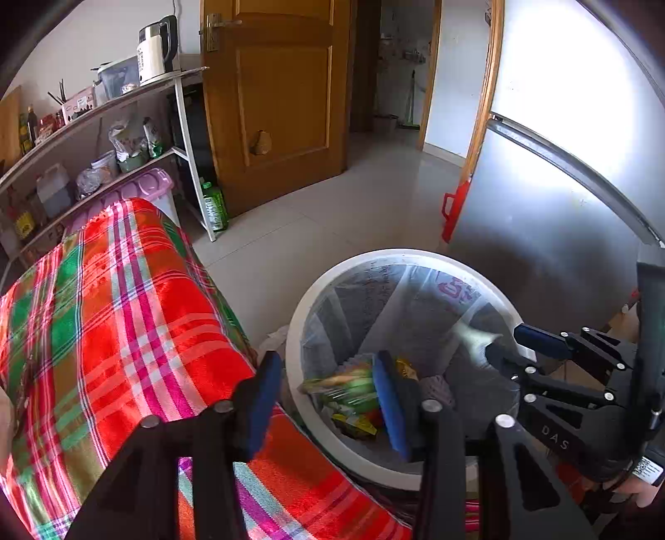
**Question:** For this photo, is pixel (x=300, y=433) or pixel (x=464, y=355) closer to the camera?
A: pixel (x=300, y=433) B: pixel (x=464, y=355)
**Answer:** A: pixel (x=300, y=433)

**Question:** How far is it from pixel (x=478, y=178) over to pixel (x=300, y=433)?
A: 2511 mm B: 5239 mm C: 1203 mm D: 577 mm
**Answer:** D: 577 mm

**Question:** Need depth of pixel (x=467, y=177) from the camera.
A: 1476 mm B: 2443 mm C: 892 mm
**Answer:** C: 892 mm

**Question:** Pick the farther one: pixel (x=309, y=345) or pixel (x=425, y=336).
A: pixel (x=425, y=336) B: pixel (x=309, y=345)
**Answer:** A: pixel (x=425, y=336)

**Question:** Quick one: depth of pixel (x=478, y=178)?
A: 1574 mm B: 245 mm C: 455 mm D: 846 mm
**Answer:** C: 455 mm

